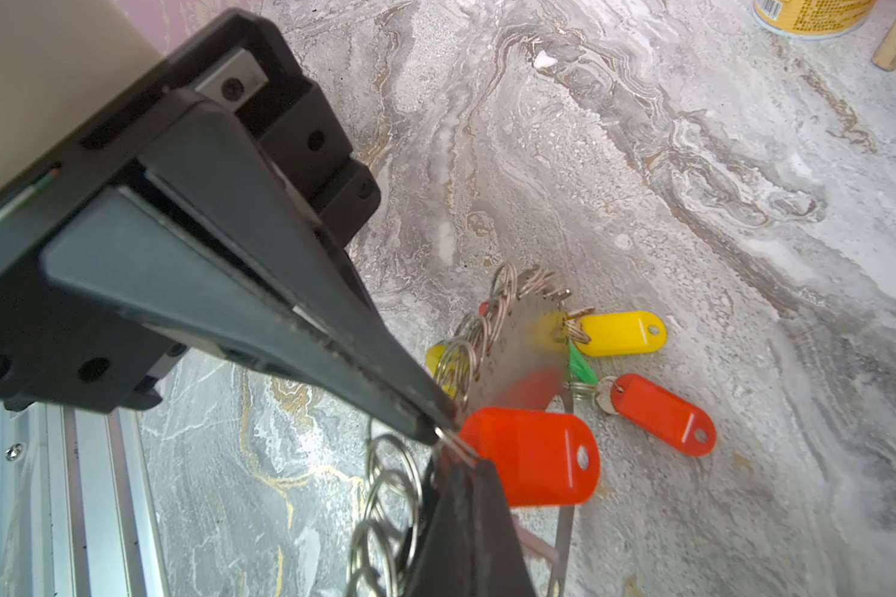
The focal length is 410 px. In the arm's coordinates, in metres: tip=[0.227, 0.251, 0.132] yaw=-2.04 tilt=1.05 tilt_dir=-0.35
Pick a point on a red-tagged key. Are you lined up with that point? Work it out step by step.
Red-tagged key: pixel (528, 455)
Going straight down, the gripper lands at: (521, 507)
Offset right in the picture ~ 0.015 m
Offset up in the picture ~ 0.006 m
Picture right, in the arm's axes = (cos(yaw), sin(yaw)) = (cos(-2.04), sin(-2.04)) = (-0.452, -0.892)
Picture up, in the arm's axes = (-sin(yaw), cos(yaw)) = (0.892, -0.452)
Move = offset right * picture right + offset up * picture up = 0.015 * (-0.452, -0.892) + 0.006 * (0.892, -0.452) = (-0.001, -0.016) m
New position = tip + move = (0.227, 0.251) + (-0.001, -0.016) = (0.226, 0.235) m
Length of the move = sqrt((-0.001)**2 + (-0.016)**2) = 0.016 m
Lined up (within 0.02 m)? 0.016 < 0.02, so yes
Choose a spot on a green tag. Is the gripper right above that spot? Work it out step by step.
Green tag: pixel (580, 366)
Going straight down, the gripper lands at: (521, 507)
Offset right in the picture ~ 0.037 m
Offset up in the picture ~ 0.059 m
Picture right, in the arm's axes = (cos(yaw), sin(yaw)) = (cos(-2.04), sin(-2.04)) = (-0.452, -0.892)
Picture up, in the arm's axes = (-sin(yaw), cos(yaw)) = (0.892, -0.452)
Move = offset right * picture right + offset up * picture up = 0.037 * (-0.452, -0.892) + 0.059 * (0.892, -0.452) = (0.036, -0.060) m
New position = tip + move = (0.227, 0.251) + (0.036, -0.060) = (0.263, 0.191) m
Length of the move = sqrt(0.036**2 + (-0.060)**2) = 0.070 m
Lined up (within 0.02 m)? 0.070 >= 0.02, so no
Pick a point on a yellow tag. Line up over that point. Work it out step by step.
Yellow tag: pixel (618, 332)
Going straight down, the gripper lands at: (521, 507)
Offset right in the picture ~ 0.058 m
Offset up in the picture ~ 0.072 m
Picture right, in the arm's axes = (cos(yaw), sin(yaw)) = (cos(-2.04), sin(-2.04)) = (-0.452, -0.892)
Picture up, in the arm's axes = (-sin(yaw), cos(yaw)) = (0.892, -0.452)
Move = offset right * picture right + offset up * picture up = 0.058 * (-0.452, -0.892) + 0.072 * (0.892, -0.452) = (0.038, -0.084) m
New position = tip + move = (0.227, 0.251) + (0.038, -0.084) = (0.265, 0.167) m
Length of the move = sqrt(0.038**2 + (-0.084)**2) = 0.092 m
Lined up already (within 0.02 m)? 0.092 >= 0.02, so no
